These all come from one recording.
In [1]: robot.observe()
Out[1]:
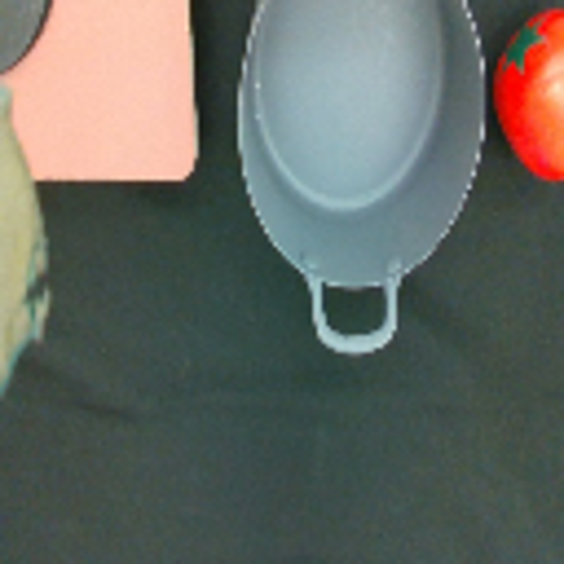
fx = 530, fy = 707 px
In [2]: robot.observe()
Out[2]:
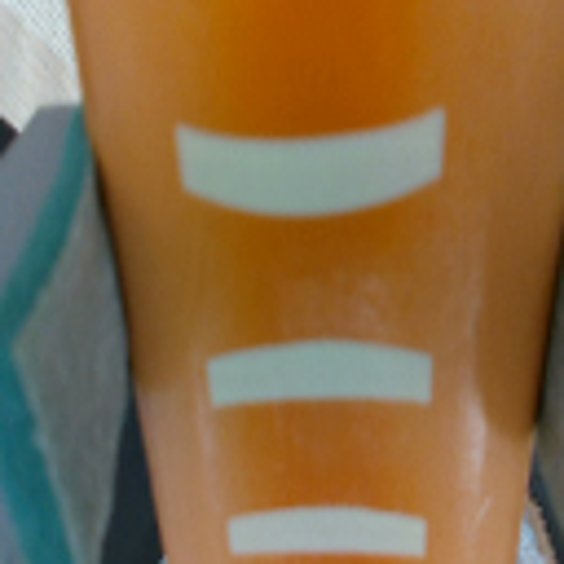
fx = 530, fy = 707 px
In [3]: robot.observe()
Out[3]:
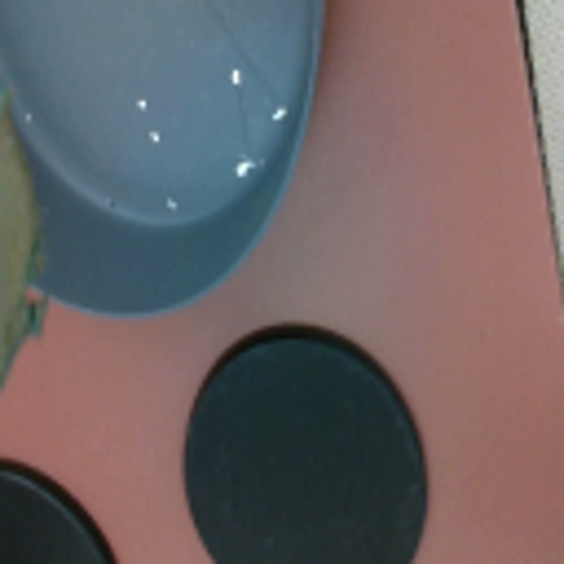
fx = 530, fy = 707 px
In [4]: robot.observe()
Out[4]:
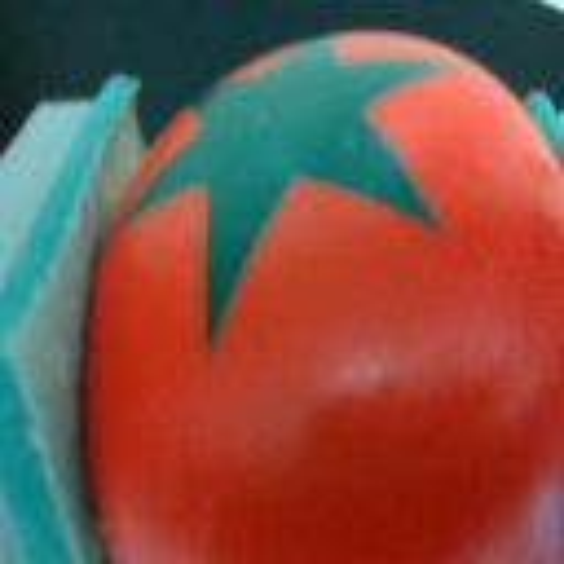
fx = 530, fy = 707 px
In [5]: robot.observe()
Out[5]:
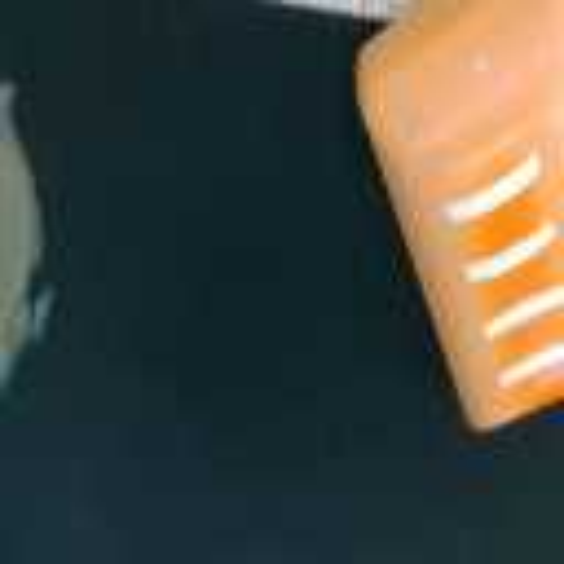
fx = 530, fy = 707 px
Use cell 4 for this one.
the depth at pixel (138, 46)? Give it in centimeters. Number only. 14.1
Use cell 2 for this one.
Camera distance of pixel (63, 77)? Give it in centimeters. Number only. 25.8
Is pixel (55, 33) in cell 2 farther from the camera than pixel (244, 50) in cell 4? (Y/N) Y
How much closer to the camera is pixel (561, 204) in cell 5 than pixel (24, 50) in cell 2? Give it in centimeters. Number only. 11.9
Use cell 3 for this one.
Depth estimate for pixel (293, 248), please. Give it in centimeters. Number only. 21.0
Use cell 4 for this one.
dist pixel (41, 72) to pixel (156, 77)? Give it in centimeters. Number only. 3.0
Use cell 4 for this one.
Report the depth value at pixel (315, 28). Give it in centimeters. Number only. 14.4
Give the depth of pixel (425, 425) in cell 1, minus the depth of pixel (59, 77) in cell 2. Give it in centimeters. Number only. 13.4
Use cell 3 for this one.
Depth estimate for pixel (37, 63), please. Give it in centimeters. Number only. 19.3
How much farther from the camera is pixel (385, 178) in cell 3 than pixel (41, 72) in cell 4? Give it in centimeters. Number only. 5.8
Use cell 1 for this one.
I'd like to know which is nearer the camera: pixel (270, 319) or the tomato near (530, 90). tomato near (530, 90)
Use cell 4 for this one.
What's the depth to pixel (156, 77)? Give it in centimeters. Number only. 14.4
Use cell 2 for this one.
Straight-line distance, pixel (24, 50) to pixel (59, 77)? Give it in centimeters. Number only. 1.7
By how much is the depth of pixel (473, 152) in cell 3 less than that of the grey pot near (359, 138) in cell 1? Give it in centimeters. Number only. 12.1
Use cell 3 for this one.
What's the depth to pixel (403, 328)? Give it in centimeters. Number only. 21.7
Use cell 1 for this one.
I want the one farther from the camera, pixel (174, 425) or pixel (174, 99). pixel (174, 425)
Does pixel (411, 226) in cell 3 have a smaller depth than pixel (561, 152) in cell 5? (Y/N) N
